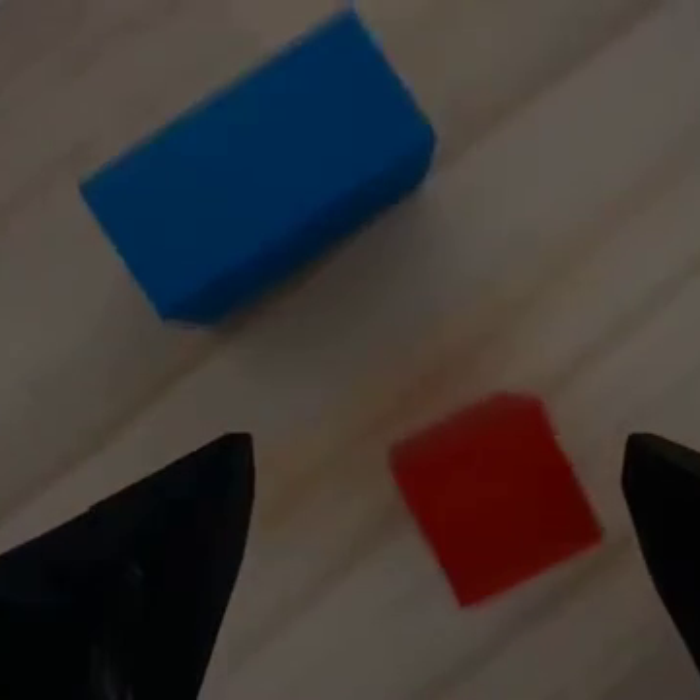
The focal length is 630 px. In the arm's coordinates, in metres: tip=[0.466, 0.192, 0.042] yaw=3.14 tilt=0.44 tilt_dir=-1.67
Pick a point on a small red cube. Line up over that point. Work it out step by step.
Small red cube: at (496, 494)
Where the gripper would land: (443, 463)
Gap right in the picture ≈ 0.009 m
Gap up in the picture ≈ -0.006 m
Picture right, in the arm's axes = (cos(yaw), sin(yaw)) = (cos(3.14), sin(3.14)) = (-1.000, 0.002)
Picture up, in the arm's axes = (-sin(yaw), cos(yaw)) = (-0.002, -1.000)
Move = gap right * picture right + gap up * picture up = 0.009 * (-1.000, 0.002) + (-0.006) * (-0.002, -1.000) = (-0.009, 0.006) m
Goal = tip + move = (0.466, 0.192) + (-0.009, 0.006) = (0.457, 0.198) m
Length of the move = sqrt((-0.009)^2 + 0.006^2) = 0.011 m
Lined up already (within 0.02 m)? 0.011 < 0.02, so yes
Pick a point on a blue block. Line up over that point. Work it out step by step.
Blue block: at (255, 166)
Where the gripper would land: (443, 463)
Gap right in the picture ≈ -0.034 m
Gap up in the picture ≈ 0.054 m
Picture right, in the arm's axes = (cos(yaw), sin(yaw)) = (cos(3.14), sin(3.14)) = (-1.000, 0.002)
Picture up, in the arm's axes = (-sin(yaw), cos(yaw)) = (-0.002, -1.000)
Move = gap right * picture right + gap up * picture up = -0.034 * (-1.000, 0.002) + 0.054 * (-0.002, -1.000) = (0.034, -0.054) m
Goal = tip + move = (0.466, 0.192) + (0.034, -0.054) = (0.500, 0.138) m
Length of the move = sqrt(0.034^2 + (-0.054)^2) = 0.064 m
Lined up already (within 0.02 m)? 0.064 >= 0.02, so no
